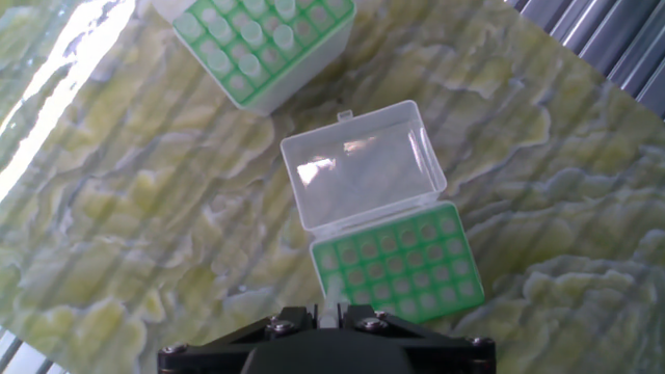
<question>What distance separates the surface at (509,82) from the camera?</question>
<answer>I'd say 504mm.</answer>
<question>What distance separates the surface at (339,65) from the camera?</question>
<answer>I'd say 502mm.</answer>
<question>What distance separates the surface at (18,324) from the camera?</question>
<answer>I'd say 510mm.</answer>
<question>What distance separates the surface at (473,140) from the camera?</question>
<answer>I'd say 506mm.</answer>
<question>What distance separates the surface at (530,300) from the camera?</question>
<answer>I'd say 514mm.</answer>
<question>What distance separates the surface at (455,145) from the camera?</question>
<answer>I'd say 506mm.</answer>
